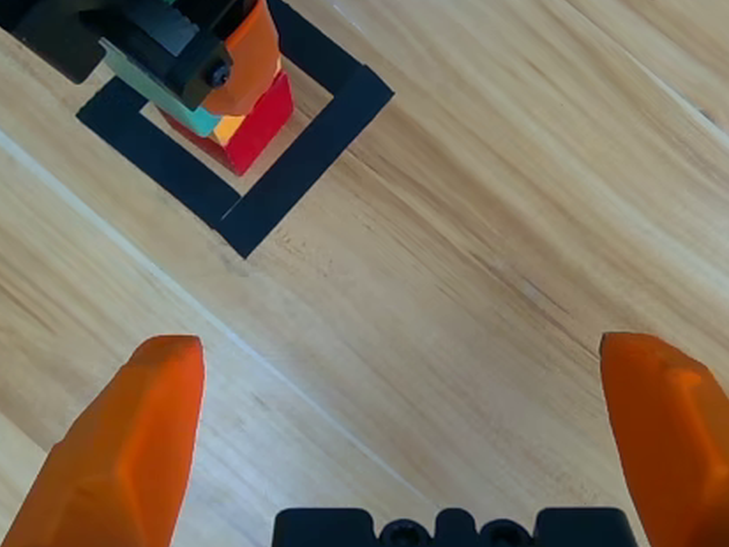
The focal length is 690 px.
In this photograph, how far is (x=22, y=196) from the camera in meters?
0.31

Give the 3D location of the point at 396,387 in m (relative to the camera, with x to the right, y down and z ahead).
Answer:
(0.014, 0.050, 0.302)

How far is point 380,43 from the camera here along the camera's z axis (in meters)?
0.33

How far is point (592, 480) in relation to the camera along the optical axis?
29.7 cm

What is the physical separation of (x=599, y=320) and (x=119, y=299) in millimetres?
214

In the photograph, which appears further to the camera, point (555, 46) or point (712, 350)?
point (555, 46)

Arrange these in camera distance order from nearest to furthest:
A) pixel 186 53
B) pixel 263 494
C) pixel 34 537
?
pixel 34 537 < pixel 186 53 < pixel 263 494

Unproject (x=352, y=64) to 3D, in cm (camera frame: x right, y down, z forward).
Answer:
(-0.6, -9.6, 32.5)

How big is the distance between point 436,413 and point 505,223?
91mm

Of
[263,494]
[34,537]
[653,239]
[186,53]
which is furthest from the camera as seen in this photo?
[653,239]

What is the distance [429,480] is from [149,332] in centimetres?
13.9

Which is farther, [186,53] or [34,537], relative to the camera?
[186,53]

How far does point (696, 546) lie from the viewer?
0.341 ft

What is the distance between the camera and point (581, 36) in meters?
0.33

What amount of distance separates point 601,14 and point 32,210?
27.6cm

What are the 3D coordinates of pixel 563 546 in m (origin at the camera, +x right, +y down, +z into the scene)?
(0.023, 0.031, 0.077)

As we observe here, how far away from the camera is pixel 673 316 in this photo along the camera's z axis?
12.17 inches

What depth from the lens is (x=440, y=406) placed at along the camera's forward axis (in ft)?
0.99

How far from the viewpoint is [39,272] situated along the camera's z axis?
0.31 meters

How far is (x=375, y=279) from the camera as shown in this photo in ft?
1.01

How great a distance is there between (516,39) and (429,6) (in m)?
0.04

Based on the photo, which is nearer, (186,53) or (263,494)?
(186,53)

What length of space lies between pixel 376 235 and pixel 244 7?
0.16 meters
